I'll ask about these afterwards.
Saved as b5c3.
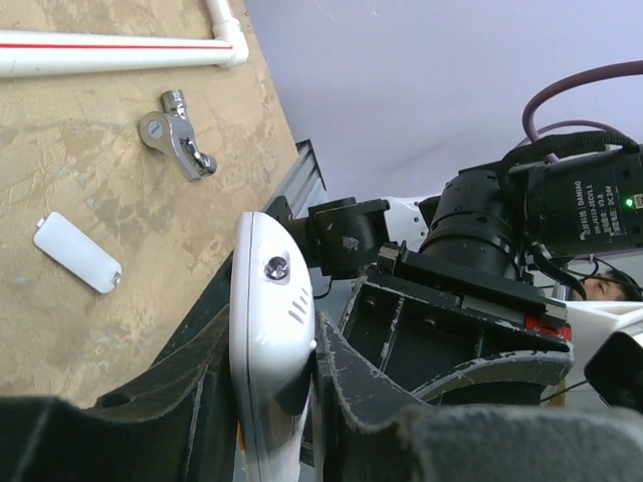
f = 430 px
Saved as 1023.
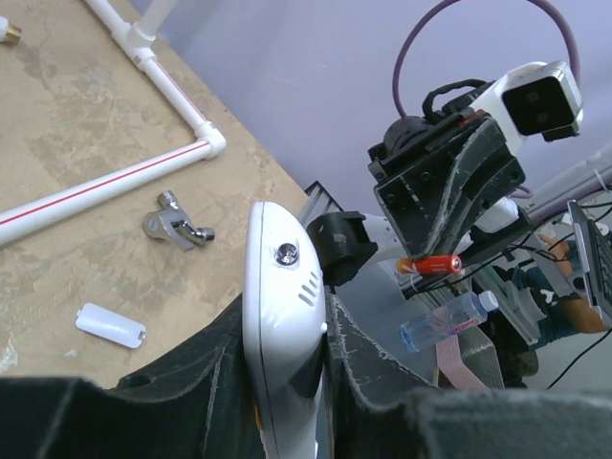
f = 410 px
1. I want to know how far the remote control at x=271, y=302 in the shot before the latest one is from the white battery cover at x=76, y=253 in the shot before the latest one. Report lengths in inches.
9.0 inches or so.
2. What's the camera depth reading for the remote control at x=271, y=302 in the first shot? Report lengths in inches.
Its depth is about 3.7 inches.
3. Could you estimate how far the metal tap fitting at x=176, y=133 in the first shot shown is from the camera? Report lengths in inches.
14.0 inches from the camera.
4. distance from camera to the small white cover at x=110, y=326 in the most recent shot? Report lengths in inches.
The camera is 15.1 inches from the small white cover at x=110, y=326 in the most recent shot.
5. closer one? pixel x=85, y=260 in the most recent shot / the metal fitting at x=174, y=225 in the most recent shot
Pretty sure it's pixel x=85, y=260 in the most recent shot.
